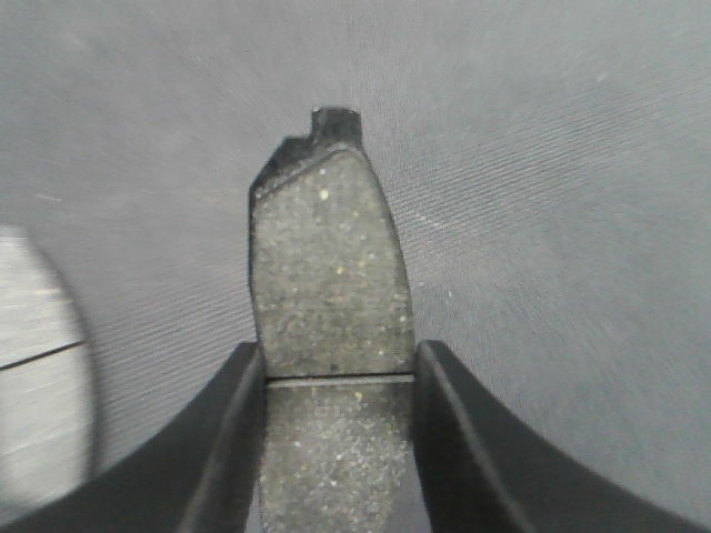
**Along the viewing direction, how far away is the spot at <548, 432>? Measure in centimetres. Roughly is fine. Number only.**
27

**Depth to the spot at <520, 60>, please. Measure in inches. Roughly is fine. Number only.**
13

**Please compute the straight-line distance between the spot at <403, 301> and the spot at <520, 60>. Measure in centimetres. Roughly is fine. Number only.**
25

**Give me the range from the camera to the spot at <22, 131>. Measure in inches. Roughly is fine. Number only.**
10

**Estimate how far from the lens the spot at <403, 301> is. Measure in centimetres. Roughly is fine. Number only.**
12

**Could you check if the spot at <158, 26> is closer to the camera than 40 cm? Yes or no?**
Yes

